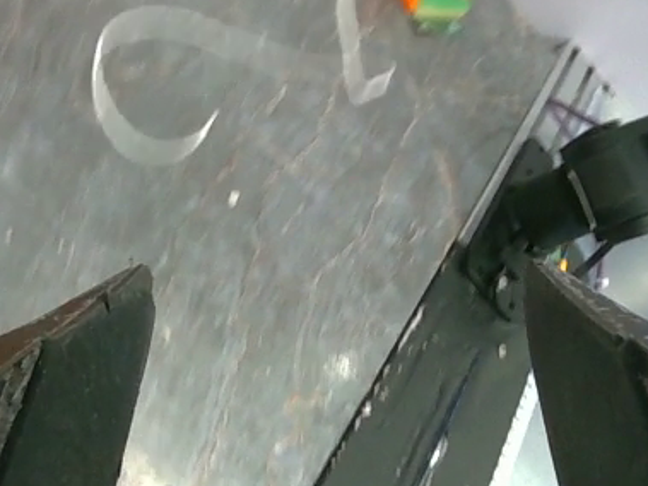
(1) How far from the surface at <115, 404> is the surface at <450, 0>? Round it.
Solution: around 57 centimetres
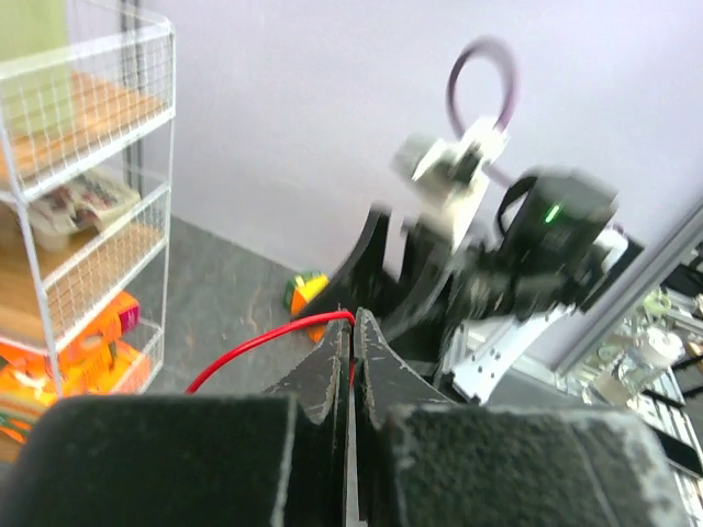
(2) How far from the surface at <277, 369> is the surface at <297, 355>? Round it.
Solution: around 5 centimetres
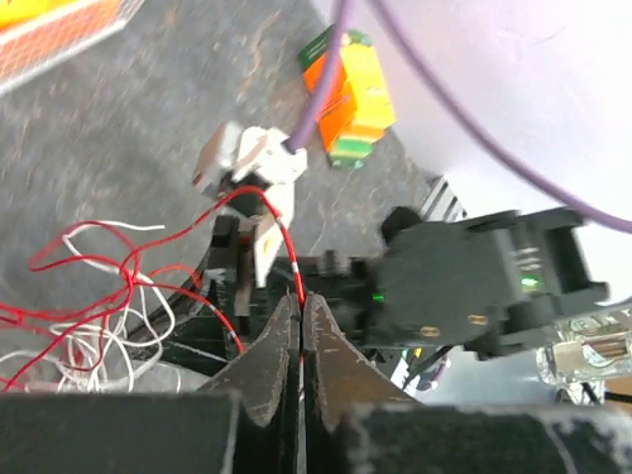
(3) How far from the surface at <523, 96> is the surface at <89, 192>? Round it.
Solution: around 59 centimetres
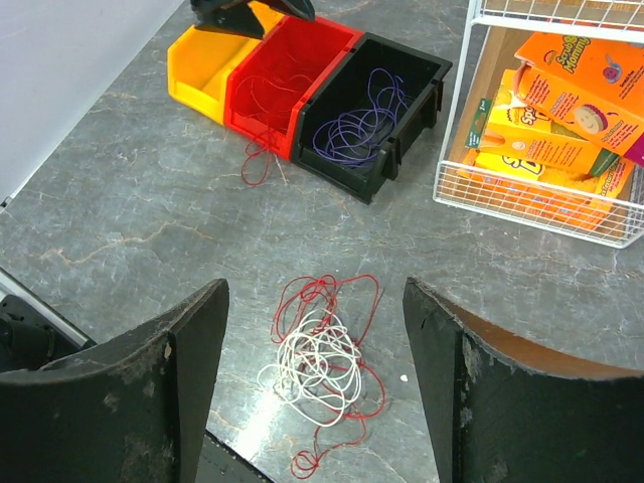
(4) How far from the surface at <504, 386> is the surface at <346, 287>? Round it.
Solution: around 38 centimetres
